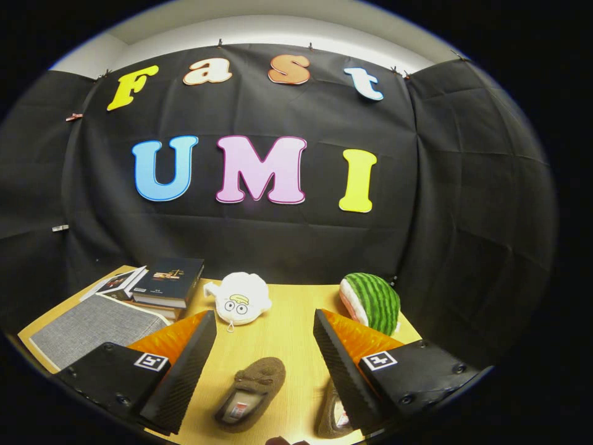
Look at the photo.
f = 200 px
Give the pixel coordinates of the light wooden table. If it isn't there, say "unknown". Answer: (288,334)
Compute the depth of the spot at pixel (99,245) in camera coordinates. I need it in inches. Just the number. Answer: 25.1
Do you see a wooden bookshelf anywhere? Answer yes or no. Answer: no
